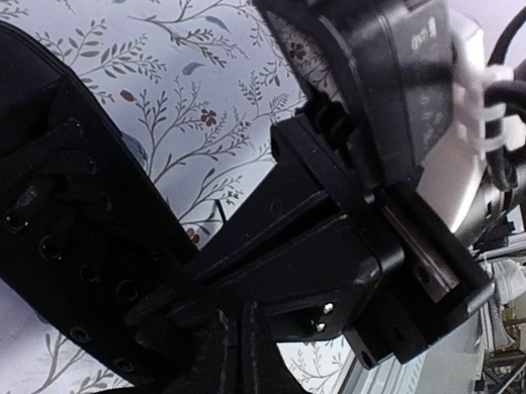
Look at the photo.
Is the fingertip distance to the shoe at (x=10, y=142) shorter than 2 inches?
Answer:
no
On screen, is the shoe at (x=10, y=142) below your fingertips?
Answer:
no
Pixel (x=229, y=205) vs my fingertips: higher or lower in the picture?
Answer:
higher
